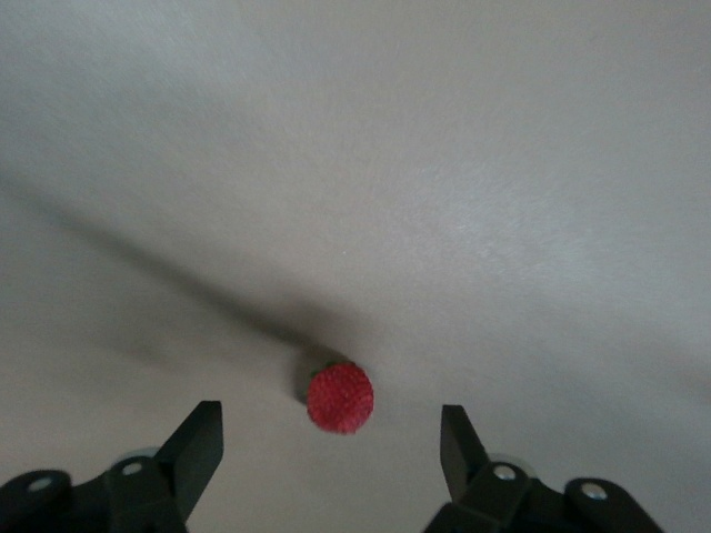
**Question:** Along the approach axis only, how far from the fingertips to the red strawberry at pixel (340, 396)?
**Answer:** 0.8in

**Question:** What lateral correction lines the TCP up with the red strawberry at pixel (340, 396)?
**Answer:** 0.1in right

